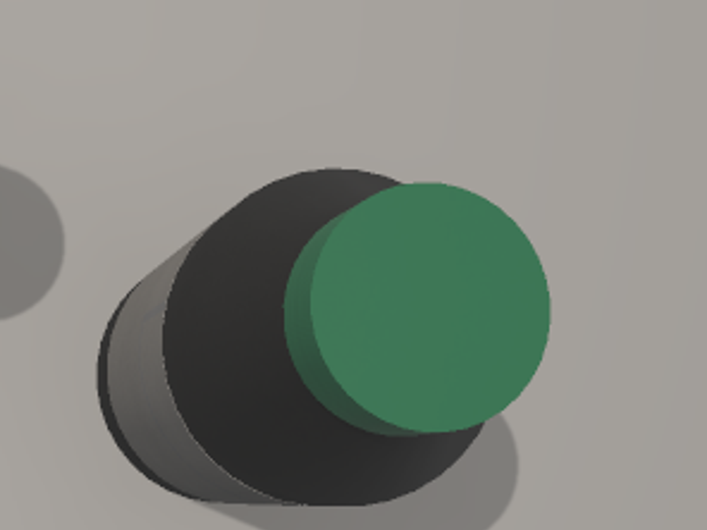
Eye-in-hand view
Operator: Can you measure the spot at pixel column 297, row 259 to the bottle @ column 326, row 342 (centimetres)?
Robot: ~1.7 cm
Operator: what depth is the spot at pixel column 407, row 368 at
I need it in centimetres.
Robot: About 19.2 cm from the camera.
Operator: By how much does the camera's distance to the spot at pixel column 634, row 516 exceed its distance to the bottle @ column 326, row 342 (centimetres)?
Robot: 14.0 cm, approximately.
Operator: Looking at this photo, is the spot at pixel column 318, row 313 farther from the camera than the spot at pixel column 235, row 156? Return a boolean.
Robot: false
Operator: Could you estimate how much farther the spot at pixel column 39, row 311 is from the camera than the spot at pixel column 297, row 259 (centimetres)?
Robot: 9.7 cm more distance.
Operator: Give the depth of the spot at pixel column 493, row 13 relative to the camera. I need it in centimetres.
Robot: Approximately 33.6 cm.
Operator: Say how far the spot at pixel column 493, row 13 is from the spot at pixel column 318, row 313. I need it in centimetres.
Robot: Close to 16.0 cm.
